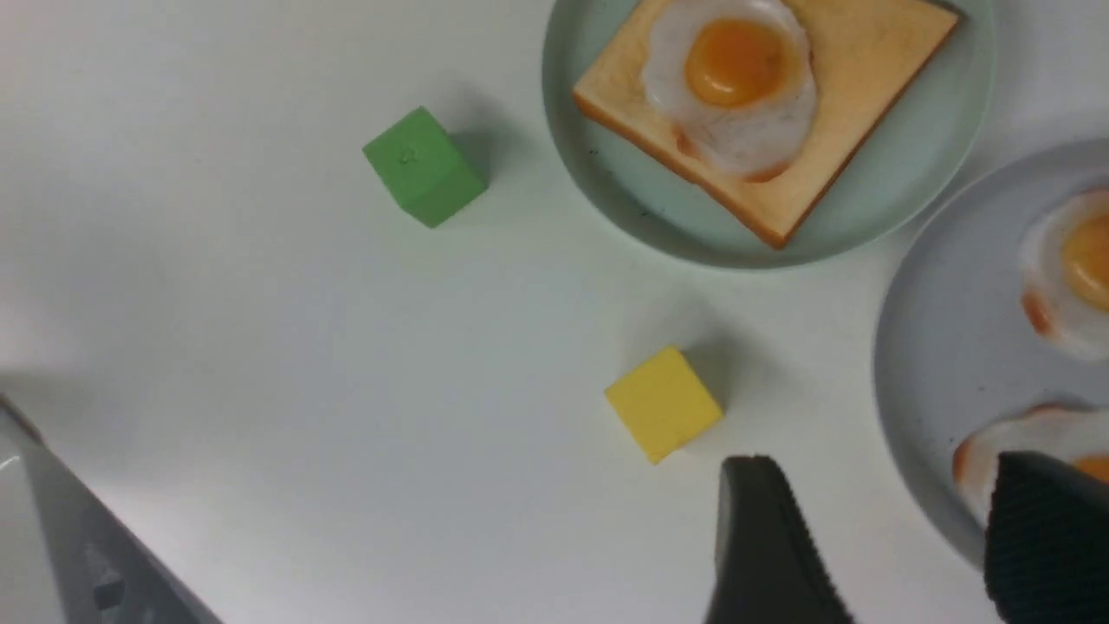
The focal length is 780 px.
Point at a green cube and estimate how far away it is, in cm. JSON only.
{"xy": [425, 172], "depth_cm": 34.5}
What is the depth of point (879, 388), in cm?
31.1
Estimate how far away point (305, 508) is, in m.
0.37
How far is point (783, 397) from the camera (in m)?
0.33
